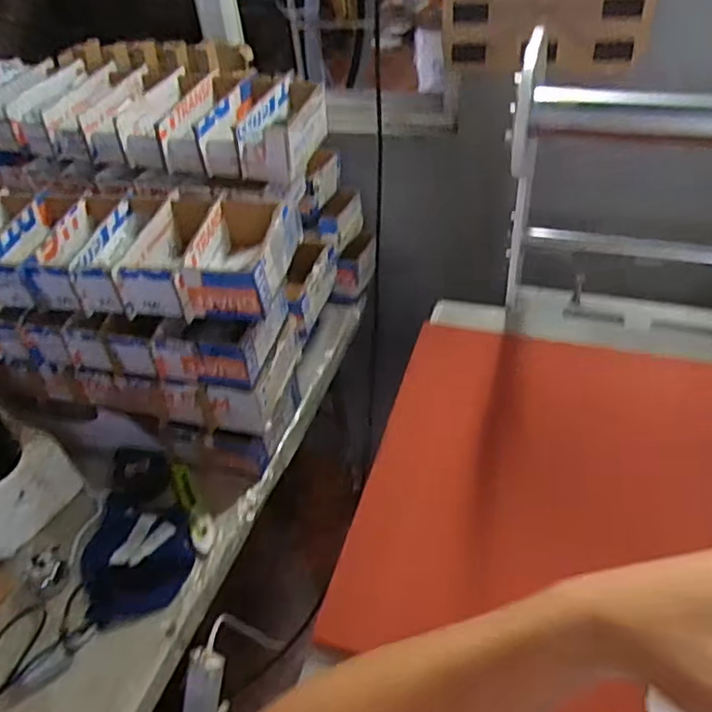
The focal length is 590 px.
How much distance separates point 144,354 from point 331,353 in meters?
0.356

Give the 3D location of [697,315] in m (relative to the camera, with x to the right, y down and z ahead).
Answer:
(0.560, -0.066, 0.973)

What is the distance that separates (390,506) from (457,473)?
3.42 inches

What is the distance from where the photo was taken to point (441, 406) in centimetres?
72.3

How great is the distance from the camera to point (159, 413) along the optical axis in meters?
0.827

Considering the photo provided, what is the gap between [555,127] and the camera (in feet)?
2.026

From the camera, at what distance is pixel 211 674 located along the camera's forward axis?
29.48 inches

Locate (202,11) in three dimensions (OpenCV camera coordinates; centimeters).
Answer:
(-26.6, -59.6, 102.8)

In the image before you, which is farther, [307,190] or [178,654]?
[307,190]

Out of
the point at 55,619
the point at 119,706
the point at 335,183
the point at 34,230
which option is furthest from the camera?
the point at 335,183

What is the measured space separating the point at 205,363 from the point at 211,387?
50mm

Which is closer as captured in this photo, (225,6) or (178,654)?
(178,654)

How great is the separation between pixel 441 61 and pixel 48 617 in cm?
96.4

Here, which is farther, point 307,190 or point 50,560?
point 307,190

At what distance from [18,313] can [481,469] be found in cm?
61.5

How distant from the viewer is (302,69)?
3.892ft

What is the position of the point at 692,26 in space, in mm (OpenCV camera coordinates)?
(457, -447, 805)

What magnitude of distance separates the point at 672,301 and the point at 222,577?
2.717 ft

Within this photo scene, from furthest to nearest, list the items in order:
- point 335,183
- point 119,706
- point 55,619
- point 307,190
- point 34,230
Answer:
point 335,183
point 307,190
point 34,230
point 55,619
point 119,706

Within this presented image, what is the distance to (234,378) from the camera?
73.0cm

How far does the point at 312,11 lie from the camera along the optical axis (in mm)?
1158

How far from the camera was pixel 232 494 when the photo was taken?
819mm

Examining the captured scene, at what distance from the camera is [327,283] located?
0.987 metres
